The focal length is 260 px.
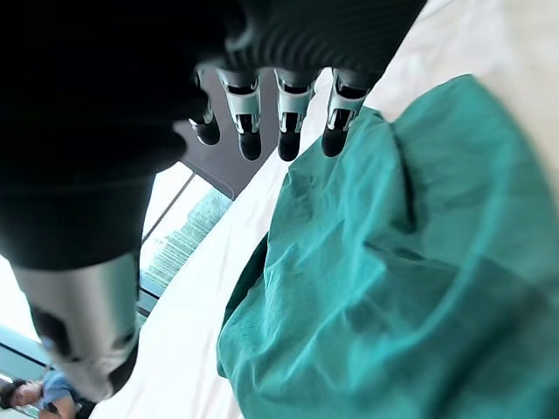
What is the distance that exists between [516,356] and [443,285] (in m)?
0.04

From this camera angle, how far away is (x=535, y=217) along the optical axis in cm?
14.0

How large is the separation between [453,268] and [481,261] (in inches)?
0.64

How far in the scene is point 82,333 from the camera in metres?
0.06

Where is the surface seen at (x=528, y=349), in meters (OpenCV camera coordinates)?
(0.110, 0.056, 0.110)

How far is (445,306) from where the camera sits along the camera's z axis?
0.452 ft

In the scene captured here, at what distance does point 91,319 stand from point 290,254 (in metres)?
0.27

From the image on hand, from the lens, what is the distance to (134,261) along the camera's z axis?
63 mm

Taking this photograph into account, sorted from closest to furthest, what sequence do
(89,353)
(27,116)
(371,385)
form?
(27,116)
(89,353)
(371,385)

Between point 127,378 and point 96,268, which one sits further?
point 127,378

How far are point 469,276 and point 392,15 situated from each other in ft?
0.43

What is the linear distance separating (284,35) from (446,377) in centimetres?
15.5

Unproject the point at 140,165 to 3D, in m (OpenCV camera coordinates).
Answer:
(-0.027, -0.011, 0.053)

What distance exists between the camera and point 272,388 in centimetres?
19.9

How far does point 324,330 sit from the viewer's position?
0.606 feet

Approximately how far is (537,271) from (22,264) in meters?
0.19

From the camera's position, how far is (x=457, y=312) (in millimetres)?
133

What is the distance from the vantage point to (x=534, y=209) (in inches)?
5.66

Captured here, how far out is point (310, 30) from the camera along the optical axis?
6.6 centimetres

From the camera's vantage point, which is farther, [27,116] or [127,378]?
[127,378]

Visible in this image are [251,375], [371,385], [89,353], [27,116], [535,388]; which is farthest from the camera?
[251,375]

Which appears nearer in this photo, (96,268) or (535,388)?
(96,268)

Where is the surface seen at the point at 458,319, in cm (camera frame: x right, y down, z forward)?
(9.2, 5.0, 13.0)
